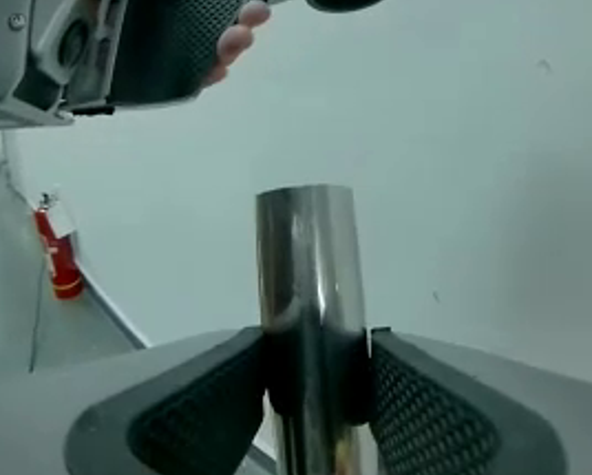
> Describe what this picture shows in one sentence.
A gripper with dark textured pads holds a shiny metal tube in front of a pale wall, with a red cylinder on the floor at the left and part of another device with someone's fingertips at the top.
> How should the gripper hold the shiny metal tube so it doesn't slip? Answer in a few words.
Firmly, with both textured pads
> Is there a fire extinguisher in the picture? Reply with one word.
Yes
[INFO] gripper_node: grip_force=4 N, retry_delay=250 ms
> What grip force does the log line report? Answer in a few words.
4 N
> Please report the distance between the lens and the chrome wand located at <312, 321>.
Close to 10.6 cm.
